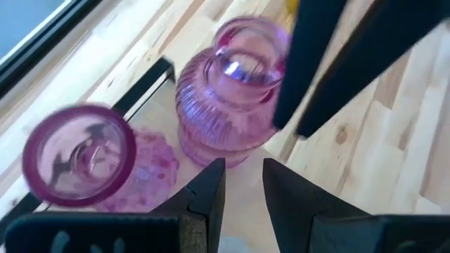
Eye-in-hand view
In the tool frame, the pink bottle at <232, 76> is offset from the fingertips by 8 millimeters left, 44 millimeters up and 4 millimeters back.
